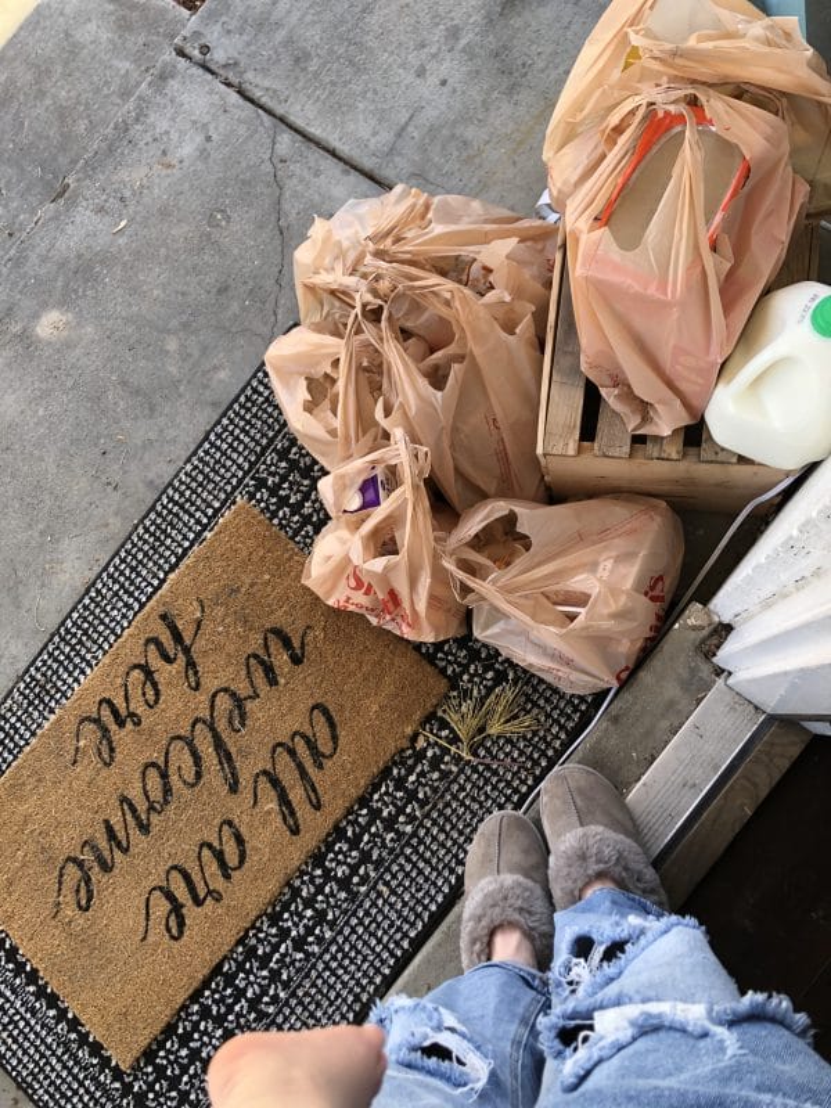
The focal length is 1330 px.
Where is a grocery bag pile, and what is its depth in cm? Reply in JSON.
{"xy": [457, 443], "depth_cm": 195.5}
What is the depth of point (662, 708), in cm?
201.5
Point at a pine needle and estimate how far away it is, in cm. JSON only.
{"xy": [482, 720], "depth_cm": 210.3}
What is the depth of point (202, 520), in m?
2.247
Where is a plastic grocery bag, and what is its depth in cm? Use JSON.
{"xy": [675, 247], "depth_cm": 164.0}
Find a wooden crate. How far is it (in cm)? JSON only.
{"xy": [626, 456], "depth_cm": 180.5}
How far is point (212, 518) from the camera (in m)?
2.245
